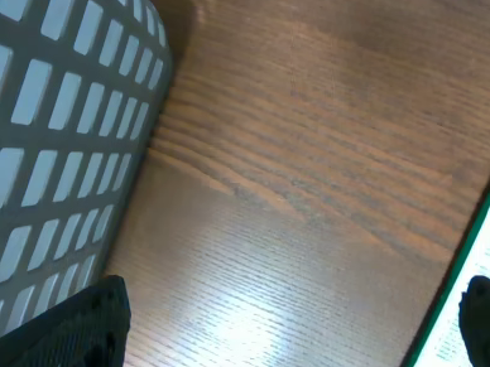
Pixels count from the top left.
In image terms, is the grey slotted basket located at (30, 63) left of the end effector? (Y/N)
Y
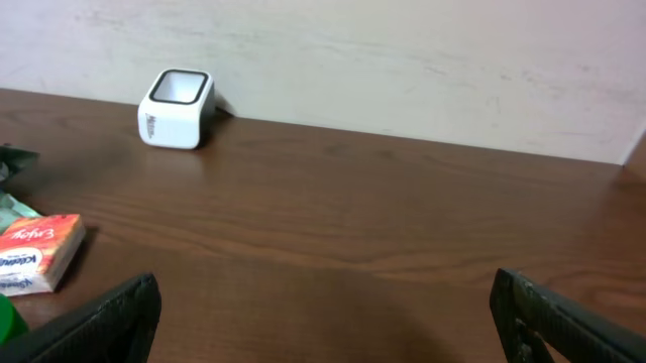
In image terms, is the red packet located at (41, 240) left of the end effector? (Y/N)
Y
